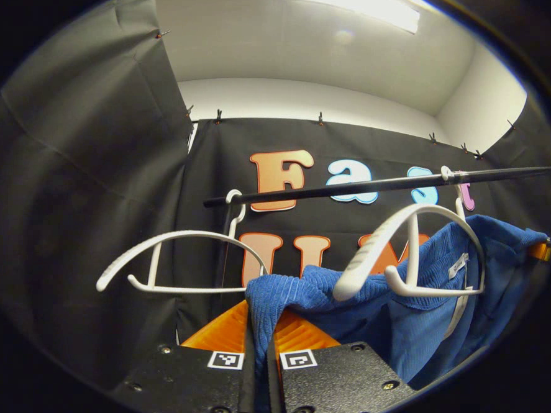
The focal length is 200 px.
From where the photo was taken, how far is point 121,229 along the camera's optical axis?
454 mm

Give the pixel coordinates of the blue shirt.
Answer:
[423, 304]

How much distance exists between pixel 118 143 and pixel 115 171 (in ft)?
0.310

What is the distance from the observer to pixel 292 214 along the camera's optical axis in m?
0.743

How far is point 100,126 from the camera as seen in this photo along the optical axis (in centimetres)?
31.6

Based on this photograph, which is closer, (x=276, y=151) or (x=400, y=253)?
(x=400, y=253)

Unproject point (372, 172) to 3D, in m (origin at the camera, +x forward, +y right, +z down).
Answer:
(0.807, 0.438, -0.170)

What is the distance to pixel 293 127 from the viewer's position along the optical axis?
0.942 meters

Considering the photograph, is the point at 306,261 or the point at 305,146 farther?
the point at 305,146

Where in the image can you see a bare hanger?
(175,262)

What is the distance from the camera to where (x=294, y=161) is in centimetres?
85.3

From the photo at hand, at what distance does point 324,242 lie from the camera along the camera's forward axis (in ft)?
2.226

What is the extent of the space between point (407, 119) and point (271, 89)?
5.025 ft

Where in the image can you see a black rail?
[379,185]

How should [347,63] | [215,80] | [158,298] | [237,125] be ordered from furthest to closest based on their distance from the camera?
[215,80]
[347,63]
[237,125]
[158,298]

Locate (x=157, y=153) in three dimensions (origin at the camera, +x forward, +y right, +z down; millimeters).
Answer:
(643, -452, -231)

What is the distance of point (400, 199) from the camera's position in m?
0.733

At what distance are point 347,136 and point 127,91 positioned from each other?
96.8 cm

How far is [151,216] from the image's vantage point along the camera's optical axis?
2.065 ft

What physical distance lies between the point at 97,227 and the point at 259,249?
1.743ft
